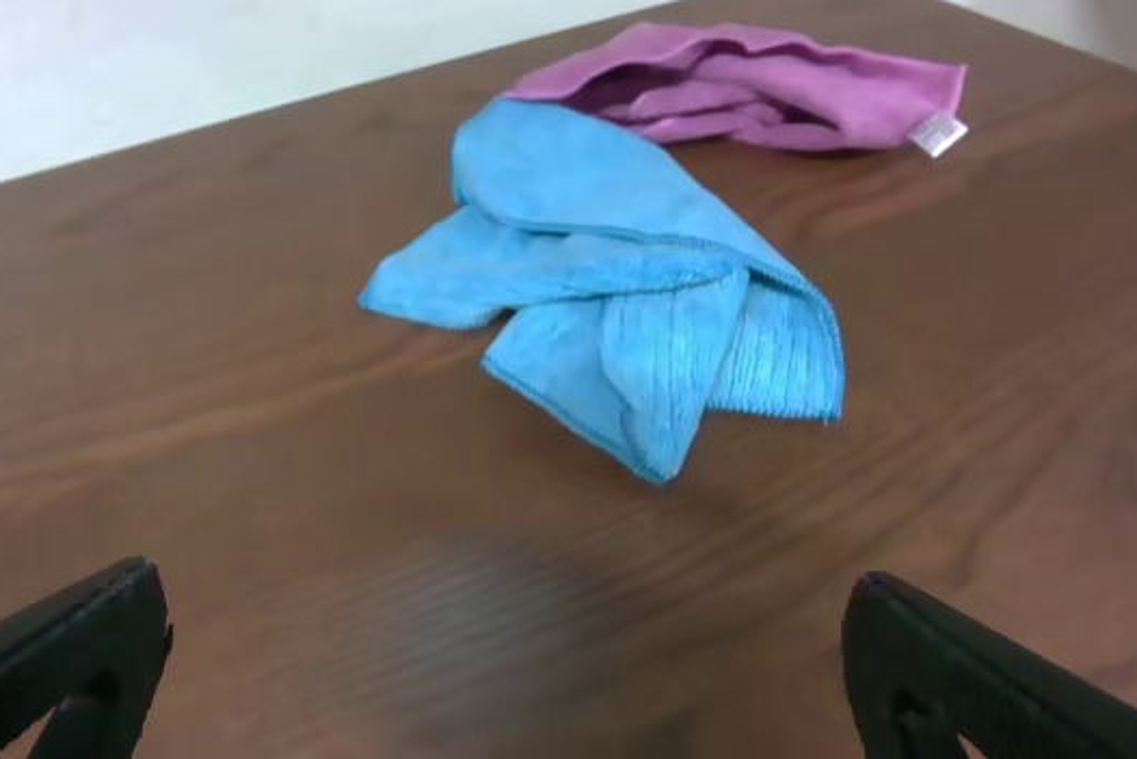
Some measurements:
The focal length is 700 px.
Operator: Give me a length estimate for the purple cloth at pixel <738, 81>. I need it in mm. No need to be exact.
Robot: 250 mm
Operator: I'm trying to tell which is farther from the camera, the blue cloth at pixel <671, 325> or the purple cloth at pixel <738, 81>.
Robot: the purple cloth
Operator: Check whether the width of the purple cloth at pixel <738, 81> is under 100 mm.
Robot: yep
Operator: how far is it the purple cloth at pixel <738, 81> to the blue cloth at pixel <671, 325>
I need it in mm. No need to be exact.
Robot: 203 mm
